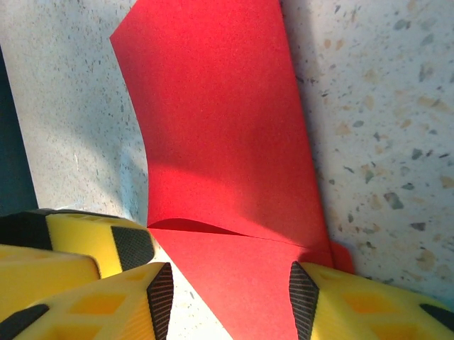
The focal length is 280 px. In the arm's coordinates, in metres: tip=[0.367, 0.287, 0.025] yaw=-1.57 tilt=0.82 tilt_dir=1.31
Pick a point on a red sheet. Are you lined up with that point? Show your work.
Red sheet: at (207, 70)
Spot straight below the gripper: (262, 256)
Gap right in the image ≈ -0.025 m
Gap up in the image ≈ 0.067 m
Image right, in the arm's axes = (cos(yaw), sin(yaw)) = (cos(-1.57), sin(-1.57)) = (0.001, -1.000)
Image up, in the arm's axes = (-sin(yaw), cos(yaw)) = (1.000, 0.001)
Move = gap right × image right + gap up × image up = -0.025 × (0.001, -1.000) + 0.067 × (1.000, 0.001) = (0.067, 0.025) m
Target = tip + move = (0.367, 0.287) + (0.067, 0.025) = (0.434, 0.312) m
Distance to move = √(0.067² + 0.025²) = 0.072 m
Lined up (within 0.02 m)? 0.072 ≥ 0.02, so no
